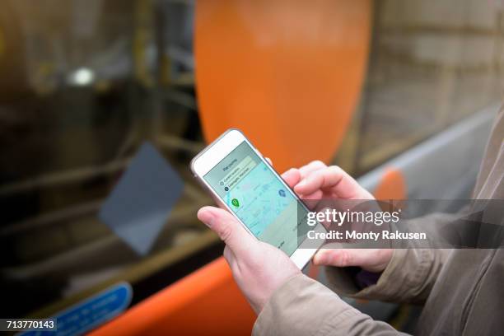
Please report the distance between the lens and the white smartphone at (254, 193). Close to 23.2 in.
